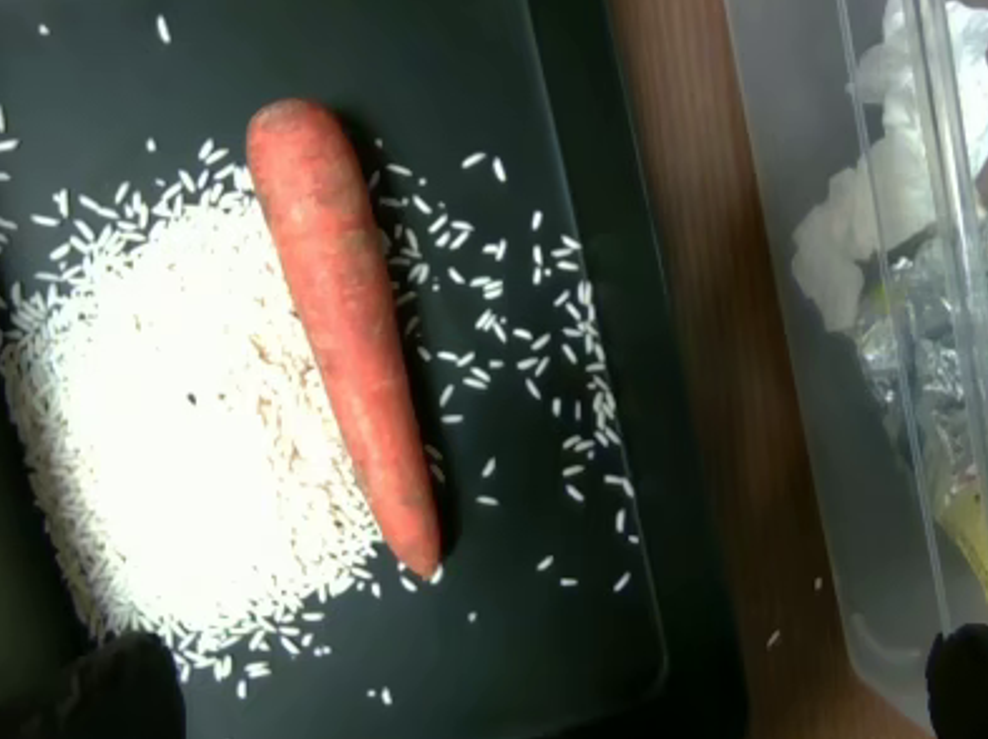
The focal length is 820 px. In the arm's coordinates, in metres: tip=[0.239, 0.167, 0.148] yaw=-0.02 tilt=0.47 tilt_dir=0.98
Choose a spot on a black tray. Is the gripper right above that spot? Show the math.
Black tray: pixel (561, 722)
Spot straight below the gripper: (415, 473)
Gap right in the picture ~ 0.049 m
Gap up in the picture ~ -0.088 m
Picture right, in the arm's axes = (cos(yaw), sin(yaw)) = (cos(-0.02), sin(-0.02)) = (1.000, -0.020)
Picture up, in the arm's axes = (-sin(yaw), cos(yaw)) = (0.020, 1.000)
Move = gap right * picture right + gap up * picture up = 0.049 * (1.000, -0.020) + (-0.088) * (0.020, 1.000) = (0.047, -0.089) m
Goal = tip + move = (0.239, 0.167) + (0.047, -0.089) = (0.286, 0.078) m
Distance to move = sqrt(0.047**2 + (-0.089)**2) = 0.101 m
Lined up (within 0.02 m)? 0.101 >= 0.02, so no
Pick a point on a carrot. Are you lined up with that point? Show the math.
Carrot: pixel (310, 187)
Spot straight below the gripper: (415, 473)
Gap right in the picture ~ -0.028 m
Gap up in the picture ~ 0.077 m
Picture right, in the arm's axes = (cos(yaw), sin(yaw)) = (cos(-0.02), sin(-0.02)) = (1.000, -0.020)
Picture up, in the arm's axes = (-sin(yaw), cos(yaw)) = (0.020, 1.000)
Move = gap right * picture right + gap up * picture up = -0.028 * (1.000, -0.020) + 0.077 * (0.020, 1.000) = (-0.026, 0.078) m
Goal = tip + move = (0.239, 0.167) + (-0.026, 0.078) = (0.213, 0.245) m
Distance to move = sqrt((-0.026)**2 + 0.078**2) = 0.082 m
Lined up (within 0.02 m)? 0.082 >= 0.02, so no
